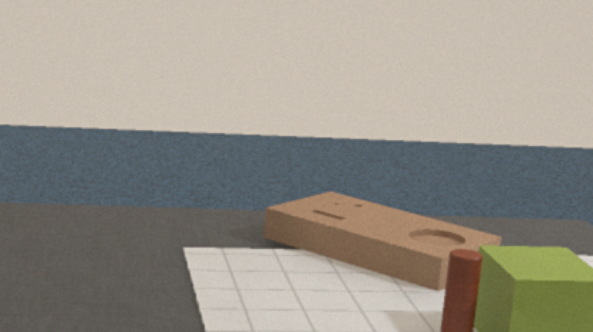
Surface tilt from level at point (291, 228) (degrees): 90°
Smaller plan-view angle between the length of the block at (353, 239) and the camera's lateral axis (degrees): 39°
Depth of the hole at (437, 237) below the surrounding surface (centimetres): 0.6 centimetres
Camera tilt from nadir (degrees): 77°
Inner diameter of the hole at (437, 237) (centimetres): 4.9 centimetres
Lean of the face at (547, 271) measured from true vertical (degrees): 90°
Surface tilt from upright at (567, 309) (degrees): 0°
